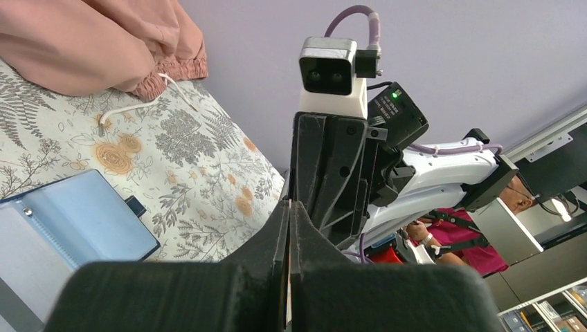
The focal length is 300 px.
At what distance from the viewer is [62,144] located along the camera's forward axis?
0.29m

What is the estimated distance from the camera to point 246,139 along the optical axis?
0.69 meters

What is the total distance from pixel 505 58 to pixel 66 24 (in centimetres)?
79.4

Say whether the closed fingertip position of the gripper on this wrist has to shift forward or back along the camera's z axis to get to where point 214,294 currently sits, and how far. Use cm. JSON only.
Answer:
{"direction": "back", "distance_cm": 11.8}

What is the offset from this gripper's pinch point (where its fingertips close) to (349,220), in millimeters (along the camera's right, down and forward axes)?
(49, 25, 104)

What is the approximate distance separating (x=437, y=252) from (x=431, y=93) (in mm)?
967

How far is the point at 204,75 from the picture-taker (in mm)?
631

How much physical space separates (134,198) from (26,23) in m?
0.19

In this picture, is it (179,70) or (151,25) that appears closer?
(151,25)

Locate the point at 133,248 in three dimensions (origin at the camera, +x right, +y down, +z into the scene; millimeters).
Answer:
(-150, 74, 275)

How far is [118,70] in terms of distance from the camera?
359mm

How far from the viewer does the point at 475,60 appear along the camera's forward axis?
663 mm

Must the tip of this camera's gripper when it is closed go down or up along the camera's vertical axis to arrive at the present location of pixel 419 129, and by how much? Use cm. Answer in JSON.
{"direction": "up", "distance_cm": 6.0}

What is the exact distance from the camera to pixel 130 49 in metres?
0.38

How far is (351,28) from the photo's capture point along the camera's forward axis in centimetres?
65.6

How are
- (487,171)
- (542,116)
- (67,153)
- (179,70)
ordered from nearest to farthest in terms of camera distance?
(67,153), (487,171), (179,70), (542,116)

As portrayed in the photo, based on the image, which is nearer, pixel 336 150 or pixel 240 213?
pixel 336 150

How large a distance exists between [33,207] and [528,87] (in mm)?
898

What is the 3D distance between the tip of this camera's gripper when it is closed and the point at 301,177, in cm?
7.9

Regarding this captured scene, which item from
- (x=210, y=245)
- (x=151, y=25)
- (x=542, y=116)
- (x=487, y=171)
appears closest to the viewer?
(x=210, y=245)

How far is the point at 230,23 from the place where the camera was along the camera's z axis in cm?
67.0

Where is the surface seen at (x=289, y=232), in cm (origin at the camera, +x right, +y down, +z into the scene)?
(-0.2, 2.2, 10.3)

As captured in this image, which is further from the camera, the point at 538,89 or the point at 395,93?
the point at 538,89

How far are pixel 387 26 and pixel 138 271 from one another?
72.7 centimetres

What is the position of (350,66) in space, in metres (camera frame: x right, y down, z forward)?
(0.041, -0.076, 0.220)

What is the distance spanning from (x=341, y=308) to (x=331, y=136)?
8.33 inches

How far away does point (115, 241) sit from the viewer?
0.869ft
